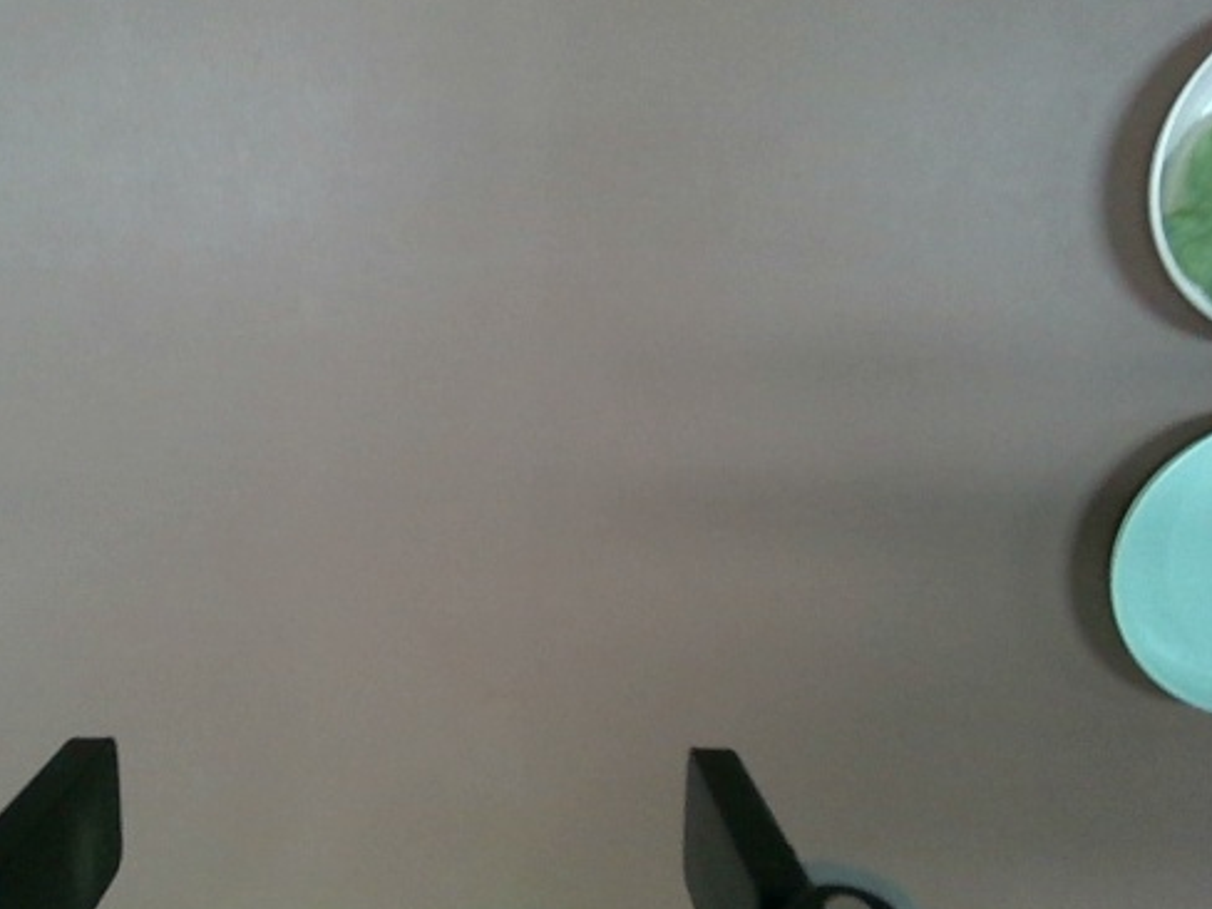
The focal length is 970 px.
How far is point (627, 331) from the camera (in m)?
0.605
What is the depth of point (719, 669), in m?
0.647
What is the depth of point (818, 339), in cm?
59.9
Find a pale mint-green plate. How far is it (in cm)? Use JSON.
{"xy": [1183, 550], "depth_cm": 60.1}
